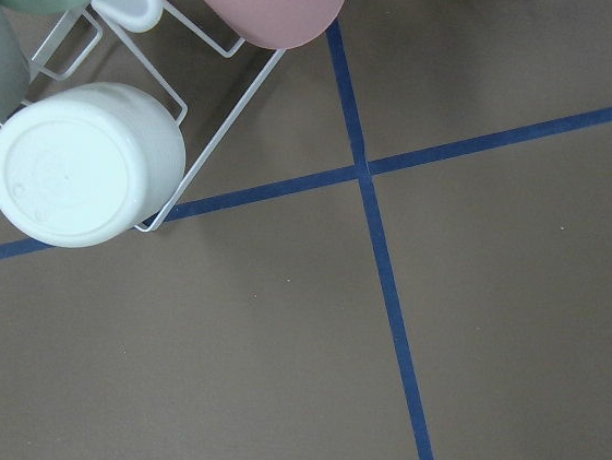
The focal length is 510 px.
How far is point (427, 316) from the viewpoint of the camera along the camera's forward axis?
1.157 feet

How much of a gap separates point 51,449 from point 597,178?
428 millimetres

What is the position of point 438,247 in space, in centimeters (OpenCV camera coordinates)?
(9.1, 1.2, 34.9)

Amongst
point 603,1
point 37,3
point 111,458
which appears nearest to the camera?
point 37,3

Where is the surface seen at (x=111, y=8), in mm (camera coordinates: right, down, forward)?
(-74, -84, 193)

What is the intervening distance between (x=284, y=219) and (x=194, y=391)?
0.138 m

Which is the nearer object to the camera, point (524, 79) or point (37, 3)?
point (37, 3)

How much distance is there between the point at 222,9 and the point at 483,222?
0.218 metres

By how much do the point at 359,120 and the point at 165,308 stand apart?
18.8 cm

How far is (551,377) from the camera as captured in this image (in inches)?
13.88

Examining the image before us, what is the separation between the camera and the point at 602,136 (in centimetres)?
34.0

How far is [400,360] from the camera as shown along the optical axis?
1.166 ft

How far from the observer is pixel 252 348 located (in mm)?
358

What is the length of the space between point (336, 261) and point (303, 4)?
6.71 inches

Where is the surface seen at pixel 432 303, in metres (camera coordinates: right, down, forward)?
(0.088, 0.051, 0.352)

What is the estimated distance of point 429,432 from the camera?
14.10 inches

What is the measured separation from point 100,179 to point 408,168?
21.3 centimetres

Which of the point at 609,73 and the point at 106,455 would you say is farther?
the point at 106,455

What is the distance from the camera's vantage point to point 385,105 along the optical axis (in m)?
0.344

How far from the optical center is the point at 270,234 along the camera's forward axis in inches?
13.88

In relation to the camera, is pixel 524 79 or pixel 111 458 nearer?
pixel 524 79

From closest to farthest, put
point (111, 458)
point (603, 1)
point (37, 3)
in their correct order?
point (37, 3), point (603, 1), point (111, 458)

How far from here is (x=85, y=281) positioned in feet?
1.178
